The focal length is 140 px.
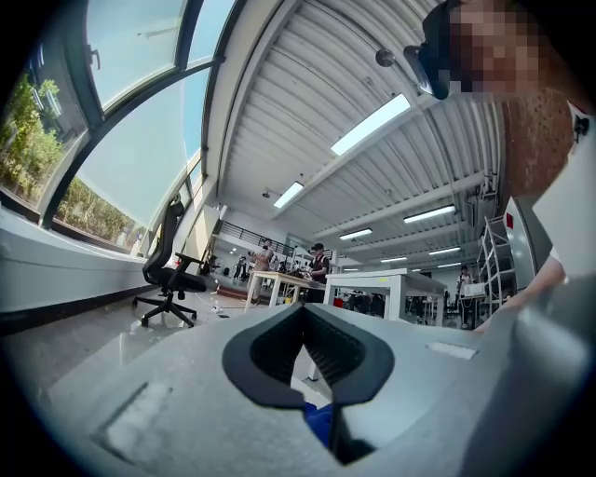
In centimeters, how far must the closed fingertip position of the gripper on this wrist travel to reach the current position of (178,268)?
119.2

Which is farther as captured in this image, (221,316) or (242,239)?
(242,239)

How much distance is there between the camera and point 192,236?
2.462 meters

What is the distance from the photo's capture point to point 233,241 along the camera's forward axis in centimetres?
441.2

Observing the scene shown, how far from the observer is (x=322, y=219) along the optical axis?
4.411 meters

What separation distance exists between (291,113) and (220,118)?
42.54 inches

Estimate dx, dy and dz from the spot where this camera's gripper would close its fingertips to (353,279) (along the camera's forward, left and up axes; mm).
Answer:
(631, -288, -197)

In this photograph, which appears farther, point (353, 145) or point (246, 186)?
point (246, 186)

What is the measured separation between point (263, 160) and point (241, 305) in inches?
118.81

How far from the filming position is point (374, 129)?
1.383 metres

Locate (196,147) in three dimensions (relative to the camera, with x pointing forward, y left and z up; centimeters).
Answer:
(188.0, 179.4, 149.4)

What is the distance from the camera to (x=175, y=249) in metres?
2.203

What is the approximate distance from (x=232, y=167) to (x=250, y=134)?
1.135 m

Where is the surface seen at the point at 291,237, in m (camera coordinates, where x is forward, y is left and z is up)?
(5.498, 0.364, -0.109)

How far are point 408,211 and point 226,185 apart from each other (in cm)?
495.1

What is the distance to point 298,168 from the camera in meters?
2.702

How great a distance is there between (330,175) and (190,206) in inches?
118.86

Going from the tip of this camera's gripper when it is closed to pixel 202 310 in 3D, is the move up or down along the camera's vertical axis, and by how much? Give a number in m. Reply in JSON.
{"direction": "down", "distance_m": 0.933}

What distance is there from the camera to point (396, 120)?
1.272 m

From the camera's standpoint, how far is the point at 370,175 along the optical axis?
8.070ft

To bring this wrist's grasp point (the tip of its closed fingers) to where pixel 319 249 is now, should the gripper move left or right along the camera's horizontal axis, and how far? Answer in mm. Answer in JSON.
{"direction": "right", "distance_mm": 357}

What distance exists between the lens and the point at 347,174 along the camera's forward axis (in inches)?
101.87

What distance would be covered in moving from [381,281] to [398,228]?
417.3cm

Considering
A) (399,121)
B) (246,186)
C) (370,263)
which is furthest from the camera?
(370,263)

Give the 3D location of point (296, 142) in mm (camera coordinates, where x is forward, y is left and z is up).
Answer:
(2146, 63, 1563)

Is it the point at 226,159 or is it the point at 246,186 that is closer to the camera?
the point at 226,159

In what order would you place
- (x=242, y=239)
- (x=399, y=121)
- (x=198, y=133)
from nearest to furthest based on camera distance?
(x=399, y=121)
(x=198, y=133)
(x=242, y=239)
